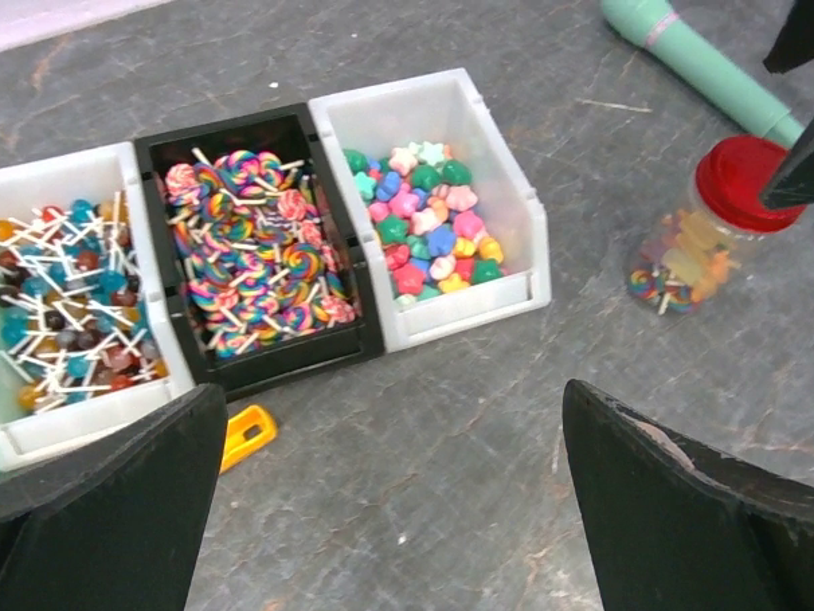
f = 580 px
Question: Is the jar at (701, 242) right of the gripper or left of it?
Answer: For the jar at (701, 242), it's right.

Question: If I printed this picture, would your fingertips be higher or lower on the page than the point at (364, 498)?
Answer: In the picture, the fingertips appear higher than the point at (364, 498).

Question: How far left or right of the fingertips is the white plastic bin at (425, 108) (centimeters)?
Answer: 2.3 centimetres right, more or less.

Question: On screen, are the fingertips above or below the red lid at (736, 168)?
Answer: The fingertips appear below the red lid at (736, 168) in the frame.

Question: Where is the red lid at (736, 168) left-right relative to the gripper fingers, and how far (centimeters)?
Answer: Roughly 20.1 centimetres right.

